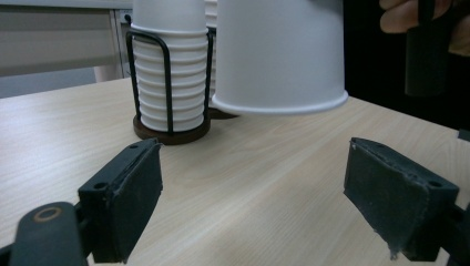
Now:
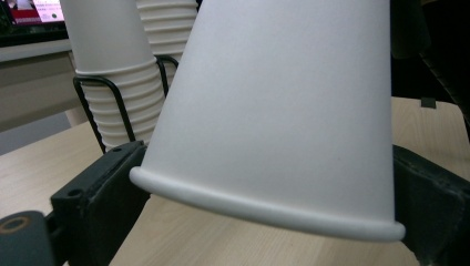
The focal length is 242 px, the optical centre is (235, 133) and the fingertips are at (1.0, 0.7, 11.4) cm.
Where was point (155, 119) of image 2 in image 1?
[195, 88]
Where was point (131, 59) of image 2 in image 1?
[186, 24]
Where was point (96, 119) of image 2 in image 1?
[139, 75]
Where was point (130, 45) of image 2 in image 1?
[188, 11]
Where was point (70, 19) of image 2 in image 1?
out of view
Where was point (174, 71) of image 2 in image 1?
[216, 47]
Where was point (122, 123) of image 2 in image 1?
[163, 85]
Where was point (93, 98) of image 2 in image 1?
[141, 54]
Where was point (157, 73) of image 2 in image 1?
[206, 45]
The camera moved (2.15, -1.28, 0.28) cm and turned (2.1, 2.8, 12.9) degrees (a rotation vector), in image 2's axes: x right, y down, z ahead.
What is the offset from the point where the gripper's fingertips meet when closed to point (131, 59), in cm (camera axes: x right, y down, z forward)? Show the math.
Match in image 1: (186, 24)
Lens distortion: small
Without the rotation = (186, 24) rotated by (-2.1, -2.8, -12.9) degrees = (152, 48)
Parallax in x = 152 − 131 = 21 px
Pixels from centre = 152 − 235 = -83 px
Depth = (focal length × move right − pixels from centre × move ahead) ÷ parallax = (242 × 2.15 − (-83) × 0.28) ÷ 21 = (520.3 − (-23.24)) ÷ 21 = 543.54 ÷ 21 = 25.9 cm
Right of the camera = (x − centre x) × depth ÷ focal length = (131 − 235) × 25.9 ÷ 242 = -11.1 cm
Down from the camera = (y − centre y) × depth ÷ focal length = (59 − 133) × 25.9 ÷ 242 = -7.9 cm
From the fingertips = (right, down, depth) − fingertips = (-11.1, -7.9, 25.9) − (1.0, 0.7, 11.4) = (-12.1, -8.6, 14.5) cm
If I closed now, would that point be between the fingertips? no
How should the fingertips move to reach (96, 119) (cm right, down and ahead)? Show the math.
Match in image 1: (139, 75)
Lens distortion: small
Without the rotation = (139, 75) rotated by (-2.1, -2.8, -12.9) degrees = (116, 108)
Parallax in x = 116 − 96 = 20 px
Pixels from centre = 116 − 235 = -119 px
Depth = (focal length × move right − pixels from centre × move ahead) ÷ parallax = (242 × 2.15 − (-119) × 0.28) ÷ 20 = (520.3 − (-33.32)) ÷ 20 = 553.62 ÷ 20 = 27.7 cm
Right of the camera = (x − centre x) × depth ÷ focal length = (96 − 235) × 27.7 ÷ 242 = -15.9 cm
Down from the camera = (y − centre y) × depth ÷ focal length = (119 − 133) × 27.7 ÷ 242 = -1.6 cm
From the fingertips = (right, down, depth) − fingertips = (-15.9, -1.6, 27.7) − (1.0, 0.7, 11.4) = (-16.9, -2.3, 16.3) cm
If I closed now, would that point be between the fingertips? no
